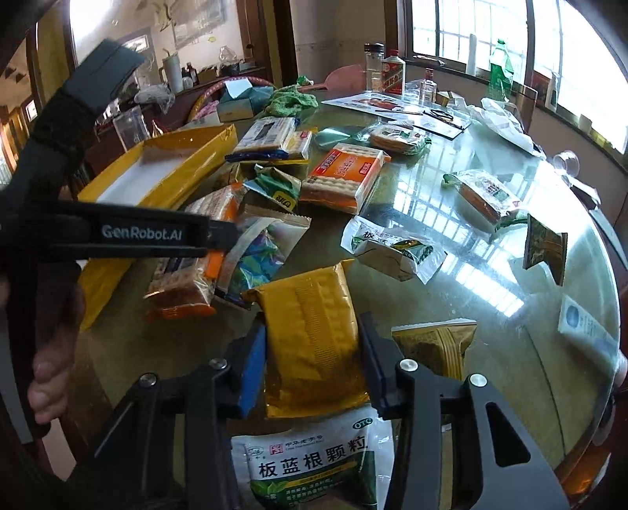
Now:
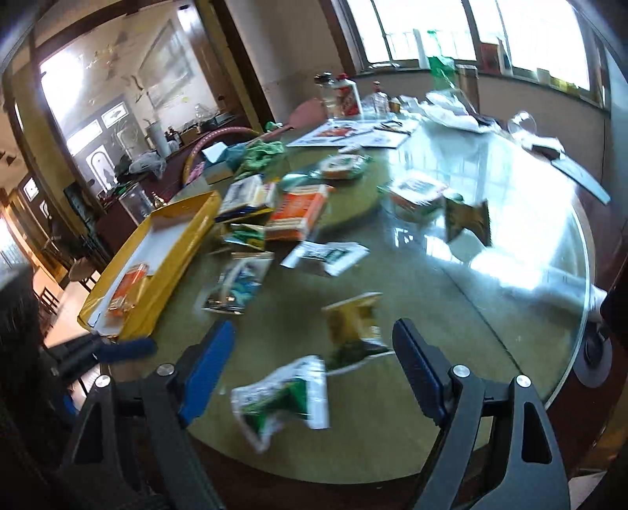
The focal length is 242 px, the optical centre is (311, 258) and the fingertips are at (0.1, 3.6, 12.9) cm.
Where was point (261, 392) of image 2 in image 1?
[293, 463]
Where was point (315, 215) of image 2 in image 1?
[369, 184]
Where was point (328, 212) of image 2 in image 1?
[377, 186]
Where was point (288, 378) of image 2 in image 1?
[346, 446]
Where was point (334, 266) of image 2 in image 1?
[419, 266]
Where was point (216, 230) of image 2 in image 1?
[227, 171]
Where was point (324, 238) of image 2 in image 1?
[374, 218]
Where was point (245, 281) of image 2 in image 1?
[263, 256]
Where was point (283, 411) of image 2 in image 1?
[329, 496]
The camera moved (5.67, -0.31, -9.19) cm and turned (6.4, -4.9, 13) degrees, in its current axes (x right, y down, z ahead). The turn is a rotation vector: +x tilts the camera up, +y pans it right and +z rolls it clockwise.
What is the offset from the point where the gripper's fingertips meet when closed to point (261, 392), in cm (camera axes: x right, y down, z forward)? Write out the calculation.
In image 1: (293, 463)
Lens distortion: too large to triangulate
Depth ~ 15.9 cm
Right of the camera ~ -3.8 cm
Down from the camera ~ 10.1 cm
Offset = (right, down, depth) - fingertips = (-3.8, 10.1, 15.9) - (0.1, 3.6, 12.9) = (-3.9, 6.5, 3.0) cm
Is that point where the fingertips would close? no
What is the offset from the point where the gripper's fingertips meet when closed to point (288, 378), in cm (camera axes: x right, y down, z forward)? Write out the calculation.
In image 1: (346, 446)
Lens distortion: too large to triangulate
Depth ~ 16.3 cm
Right of the camera ~ -1.7 cm
Down from the camera ~ 8.9 cm
Offset = (right, down, depth) - fingertips = (-1.7, 8.9, 16.3) - (0.1, 3.6, 12.9) = (-1.8, 5.3, 3.4) cm
Is that point where the fingertips would close? no
